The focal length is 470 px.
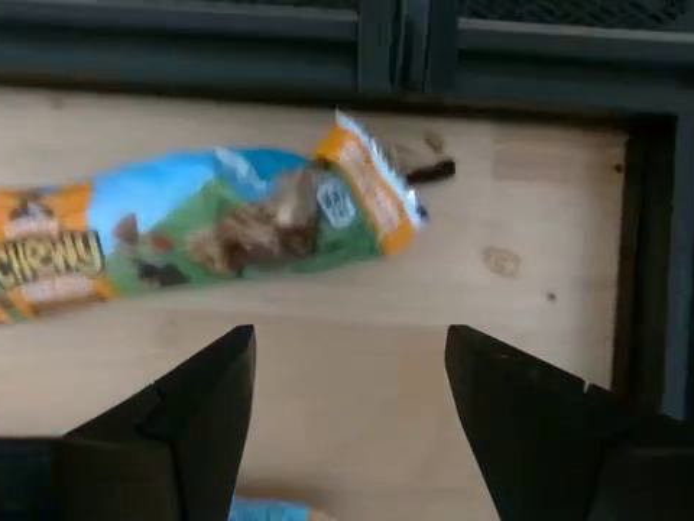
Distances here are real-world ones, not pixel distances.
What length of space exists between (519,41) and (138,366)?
14.9 centimetres

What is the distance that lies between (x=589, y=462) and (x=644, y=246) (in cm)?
10.5

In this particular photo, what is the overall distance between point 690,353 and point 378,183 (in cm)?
10.0

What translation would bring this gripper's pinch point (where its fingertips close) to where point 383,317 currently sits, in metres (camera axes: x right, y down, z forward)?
(0.010, -0.001, 0.039)

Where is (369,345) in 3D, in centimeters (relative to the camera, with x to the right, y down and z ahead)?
(0.7, 2.7, 14.8)

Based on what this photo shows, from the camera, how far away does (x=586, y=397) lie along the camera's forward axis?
7.3 centimetres

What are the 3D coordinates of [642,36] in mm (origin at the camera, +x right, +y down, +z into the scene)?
(85, -64, 142)

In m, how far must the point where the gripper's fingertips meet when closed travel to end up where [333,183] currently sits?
0.042

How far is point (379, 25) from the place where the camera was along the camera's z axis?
13.0 centimetres

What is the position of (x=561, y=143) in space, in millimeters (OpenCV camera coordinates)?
(67, -36, 152)

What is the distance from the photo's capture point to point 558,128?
0.500 feet

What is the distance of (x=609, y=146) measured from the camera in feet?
0.501

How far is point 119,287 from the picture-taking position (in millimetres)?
128

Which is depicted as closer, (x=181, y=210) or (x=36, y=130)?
(x=181, y=210)

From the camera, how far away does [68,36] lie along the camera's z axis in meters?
0.135

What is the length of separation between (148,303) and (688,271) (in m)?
0.159

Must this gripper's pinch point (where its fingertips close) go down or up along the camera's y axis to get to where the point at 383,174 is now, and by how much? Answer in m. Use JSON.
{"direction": "up", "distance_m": 0.042}

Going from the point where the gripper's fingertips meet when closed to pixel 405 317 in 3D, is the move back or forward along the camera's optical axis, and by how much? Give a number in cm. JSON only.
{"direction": "forward", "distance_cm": 3.9}

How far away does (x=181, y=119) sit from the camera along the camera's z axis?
0.482 feet

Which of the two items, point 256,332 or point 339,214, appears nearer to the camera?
point 339,214

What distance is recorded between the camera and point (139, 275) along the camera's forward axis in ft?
0.415

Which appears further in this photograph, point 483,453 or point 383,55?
point 383,55

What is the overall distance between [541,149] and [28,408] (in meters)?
0.184

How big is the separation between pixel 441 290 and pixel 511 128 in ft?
0.182

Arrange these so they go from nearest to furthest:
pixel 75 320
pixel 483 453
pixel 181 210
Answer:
pixel 483 453 → pixel 181 210 → pixel 75 320

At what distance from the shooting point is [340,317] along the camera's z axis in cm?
14.8

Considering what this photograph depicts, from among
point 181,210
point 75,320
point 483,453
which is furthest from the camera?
point 75,320
